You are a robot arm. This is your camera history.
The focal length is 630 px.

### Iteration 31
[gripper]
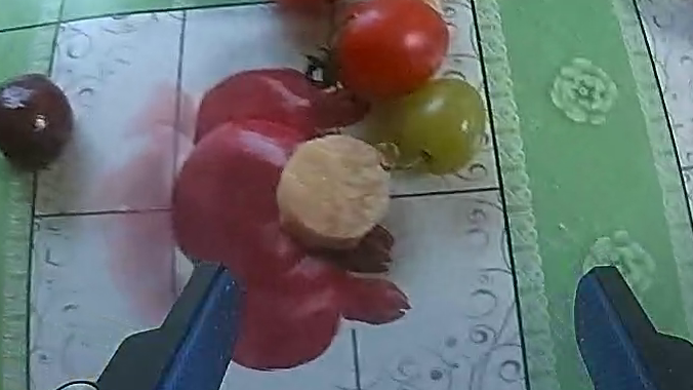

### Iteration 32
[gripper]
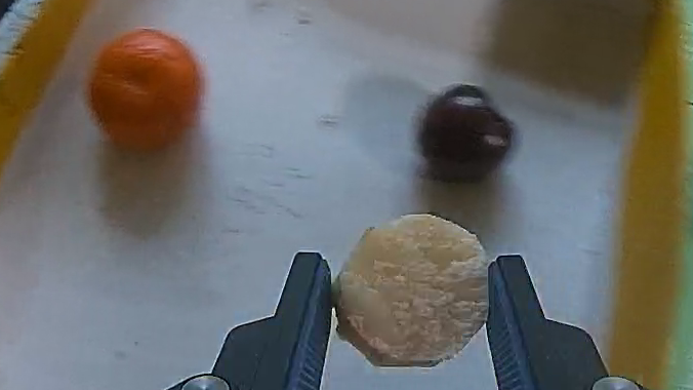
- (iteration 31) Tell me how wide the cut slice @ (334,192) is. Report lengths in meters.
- approximately 0.030 meters
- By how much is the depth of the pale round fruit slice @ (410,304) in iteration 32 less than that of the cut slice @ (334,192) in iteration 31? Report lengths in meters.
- 0.050 meters
